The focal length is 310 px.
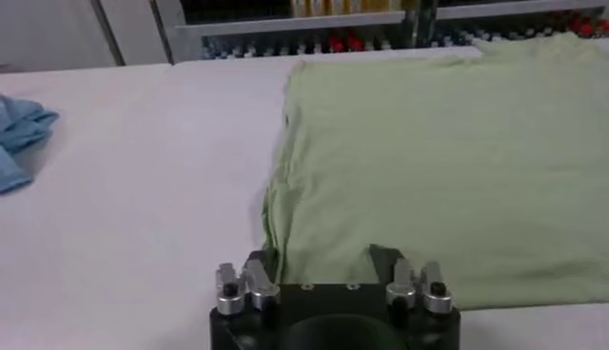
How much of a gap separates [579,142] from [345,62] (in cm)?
36.3

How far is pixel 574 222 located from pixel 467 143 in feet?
0.42

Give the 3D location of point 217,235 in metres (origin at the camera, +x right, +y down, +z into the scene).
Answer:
(-0.076, 0.048, 0.273)

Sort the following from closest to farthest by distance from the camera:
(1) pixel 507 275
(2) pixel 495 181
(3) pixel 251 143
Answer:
(1) pixel 507 275, (2) pixel 495 181, (3) pixel 251 143

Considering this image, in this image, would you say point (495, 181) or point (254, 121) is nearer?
point (495, 181)

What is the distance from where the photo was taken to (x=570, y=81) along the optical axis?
45.6cm

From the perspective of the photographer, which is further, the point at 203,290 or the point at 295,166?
the point at 295,166

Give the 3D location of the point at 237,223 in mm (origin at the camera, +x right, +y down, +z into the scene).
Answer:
(-61, 39, 284)

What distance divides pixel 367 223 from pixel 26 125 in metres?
0.44

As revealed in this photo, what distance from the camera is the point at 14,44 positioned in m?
1.86

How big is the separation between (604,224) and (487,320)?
0.14 m

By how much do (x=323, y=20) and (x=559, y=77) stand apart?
90.2 centimetres

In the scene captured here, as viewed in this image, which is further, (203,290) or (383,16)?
(383,16)

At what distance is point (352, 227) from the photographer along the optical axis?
26.3 centimetres

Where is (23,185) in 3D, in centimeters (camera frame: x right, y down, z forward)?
(-31.1, 0.6, 34.4)

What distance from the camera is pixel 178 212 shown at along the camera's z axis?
11.77 inches

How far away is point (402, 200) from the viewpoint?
0.28 meters

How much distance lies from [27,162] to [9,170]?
7.0cm

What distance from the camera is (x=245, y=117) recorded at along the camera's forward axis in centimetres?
44.0

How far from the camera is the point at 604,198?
272 millimetres

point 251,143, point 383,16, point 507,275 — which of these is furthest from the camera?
point 383,16

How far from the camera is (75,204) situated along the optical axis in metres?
0.32

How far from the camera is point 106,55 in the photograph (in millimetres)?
1903
